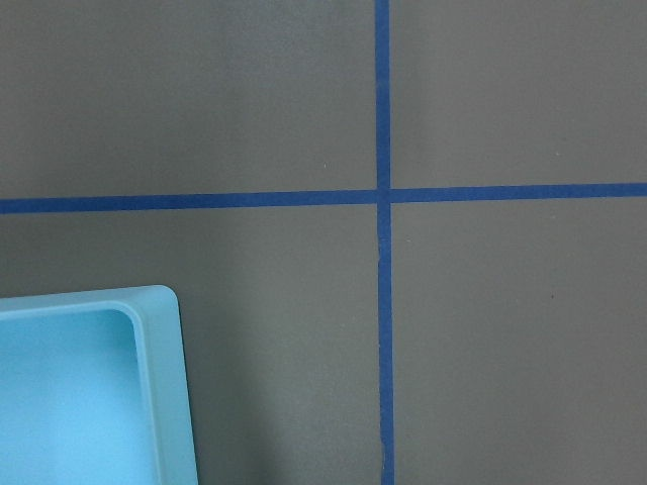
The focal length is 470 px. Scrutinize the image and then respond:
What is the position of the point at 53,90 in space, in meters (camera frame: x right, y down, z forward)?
(-0.184, -0.102, 0.316)

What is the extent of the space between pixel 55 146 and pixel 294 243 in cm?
17.7

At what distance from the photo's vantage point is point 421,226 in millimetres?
338

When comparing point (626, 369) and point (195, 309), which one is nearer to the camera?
point (195, 309)

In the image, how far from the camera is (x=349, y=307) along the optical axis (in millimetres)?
340

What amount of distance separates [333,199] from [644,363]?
0.271 meters

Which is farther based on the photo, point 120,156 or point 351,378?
point 351,378

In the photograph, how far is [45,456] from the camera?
1.084ft

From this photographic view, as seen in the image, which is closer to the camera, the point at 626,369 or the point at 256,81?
the point at 256,81

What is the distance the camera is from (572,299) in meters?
0.349

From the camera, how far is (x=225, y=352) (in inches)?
13.30

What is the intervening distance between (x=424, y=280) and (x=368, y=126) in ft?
0.387

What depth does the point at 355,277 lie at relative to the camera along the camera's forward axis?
1.111ft

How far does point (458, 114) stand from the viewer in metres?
0.333

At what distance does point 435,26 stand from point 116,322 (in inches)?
12.01

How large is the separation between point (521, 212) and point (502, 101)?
0.267 feet

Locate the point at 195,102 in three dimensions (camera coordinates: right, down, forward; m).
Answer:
(-0.088, -0.096, 0.322)

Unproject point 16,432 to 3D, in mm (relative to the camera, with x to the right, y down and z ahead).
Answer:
(-218, 136, 329)

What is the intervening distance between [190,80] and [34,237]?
15.4cm

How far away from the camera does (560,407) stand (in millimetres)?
356

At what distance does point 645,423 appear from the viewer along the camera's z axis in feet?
1.184
